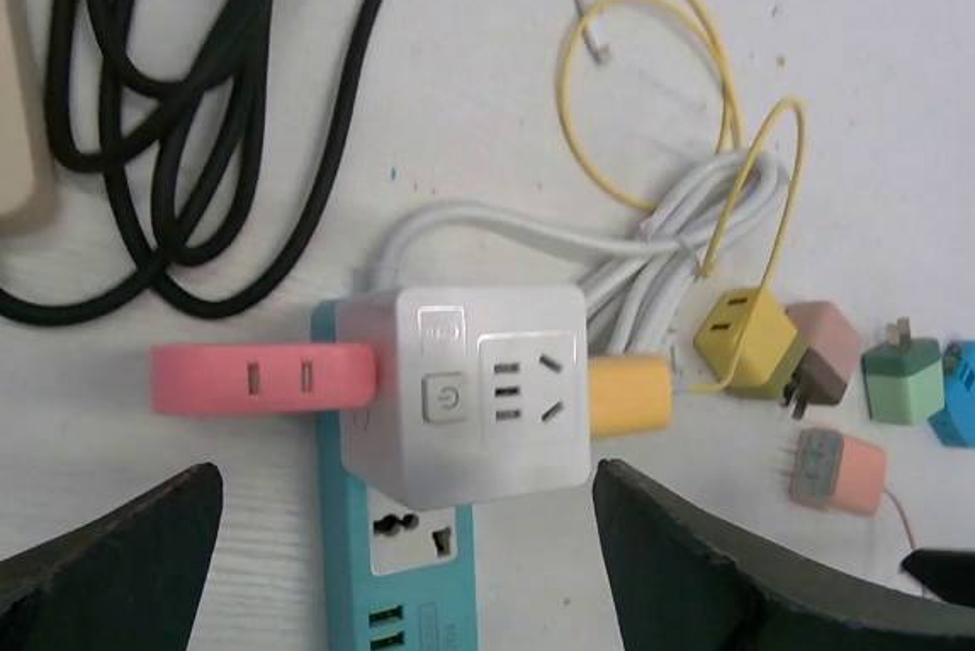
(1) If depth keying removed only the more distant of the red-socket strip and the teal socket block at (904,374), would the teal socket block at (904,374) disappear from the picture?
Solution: Yes
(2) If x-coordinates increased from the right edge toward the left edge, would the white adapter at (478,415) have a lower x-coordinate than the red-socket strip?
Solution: Yes
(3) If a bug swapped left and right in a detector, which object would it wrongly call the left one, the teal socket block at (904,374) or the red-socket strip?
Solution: The teal socket block
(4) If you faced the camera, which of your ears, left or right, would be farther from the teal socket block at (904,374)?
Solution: Right
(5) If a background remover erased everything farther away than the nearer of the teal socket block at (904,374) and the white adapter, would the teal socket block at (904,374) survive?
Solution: No
